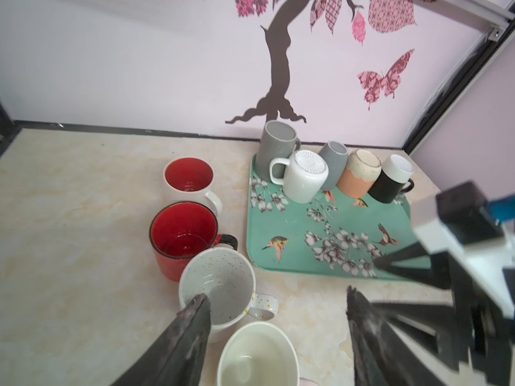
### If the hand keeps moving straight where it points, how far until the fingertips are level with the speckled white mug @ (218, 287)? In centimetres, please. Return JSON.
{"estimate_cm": 17.0}

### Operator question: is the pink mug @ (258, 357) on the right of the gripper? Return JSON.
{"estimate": false}

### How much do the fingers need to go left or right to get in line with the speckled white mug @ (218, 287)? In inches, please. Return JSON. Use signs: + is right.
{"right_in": -3.5}

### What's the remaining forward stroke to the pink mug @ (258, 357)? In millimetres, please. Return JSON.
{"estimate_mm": 97}

